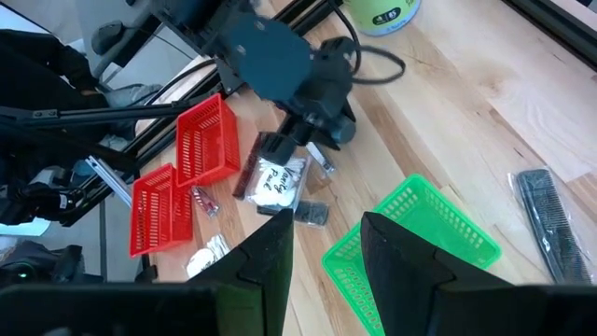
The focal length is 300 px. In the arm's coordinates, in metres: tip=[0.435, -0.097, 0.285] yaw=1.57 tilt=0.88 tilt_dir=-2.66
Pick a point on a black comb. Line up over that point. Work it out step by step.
Black comb: pixel (550, 219)
Going straight down, the gripper lands at: (433, 270)
Error right in the image ~ 0.120 m
Error up in the image ~ 0.045 m
Image right, in the arm's axes = (cos(yaw), sin(yaw)) = (cos(1.57), sin(1.57)) = (0.001, 1.000)
Image up, in the arm's axes = (-sin(yaw), cos(yaw)) = (-1.000, 0.001)
Move = error right * image right + error up * image up = 0.120 * (0.001, 1.000) + 0.045 * (-1.000, 0.001) = (-0.045, 0.120) m
New position = tip + move = (0.435, -0.097) + (-0.045, 0.120) = (0.390, 0.023) m
Distance to move = sqrt((-0.045)**2 + 0.120**2) = 0.128 m
Lined up to begin with (within 0.02 m)? 0.128 >= 0.02, so no
